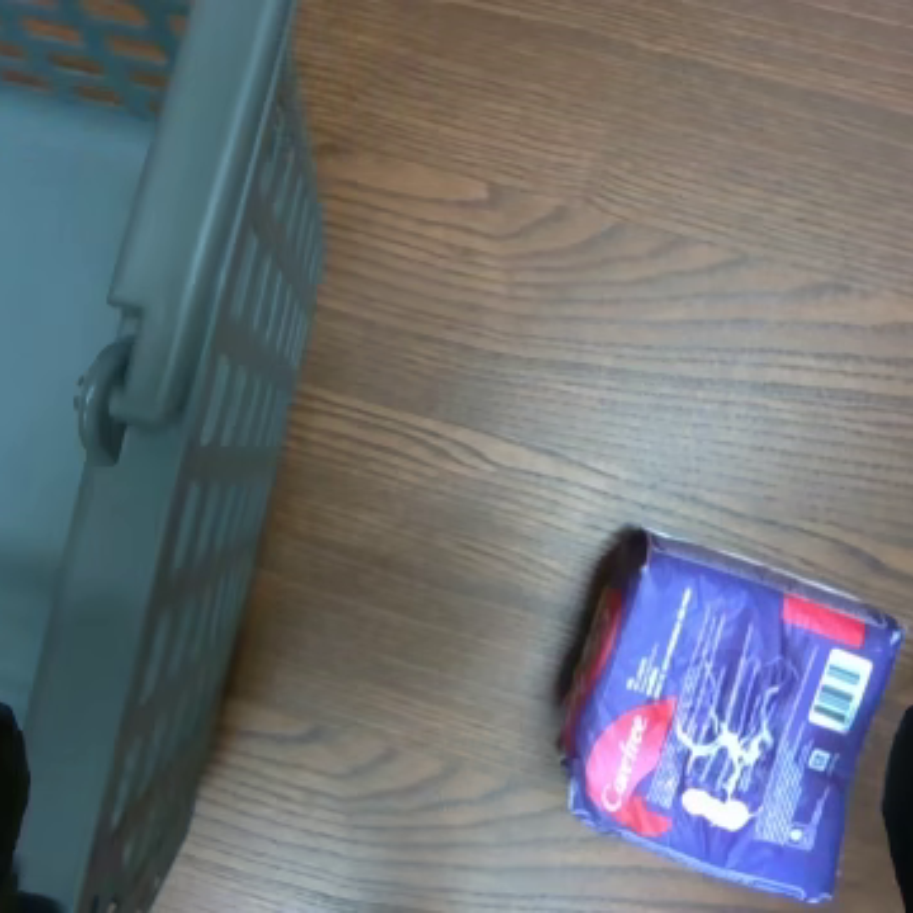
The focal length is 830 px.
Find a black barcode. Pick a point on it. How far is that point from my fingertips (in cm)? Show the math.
Where the fingertips would meet: at (434, 751), depth ≈ 9.5 cm
Black barcode: at (848, 670), depth ≈ 34.9 cm
Ahead = object depth − fingertip depth = 34.9 − 9.5 = 25.4 cm
Right of the fingertips ≈ 17.4 cm
Down from the fingertips ≈ 5.6 cm
Total distance = √(ahead² + right² + down²) = √(25.4² + 17.4² + 5.6²) = 31.3 cm
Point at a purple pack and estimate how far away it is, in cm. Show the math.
Position in the image: (739, 660)
Opposite edges: (682, 860), (763, 566)
Size in the image = √((763 − 682)² + (860 − 566)²) = 305 px
Physical size ≈ 13.0 cm
Distance = focal length × physical size / size in the image = 830 × 13.0 / 305 = 35.4 cm
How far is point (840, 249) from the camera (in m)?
0.41
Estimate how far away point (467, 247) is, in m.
0.42
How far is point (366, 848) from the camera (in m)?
0.41
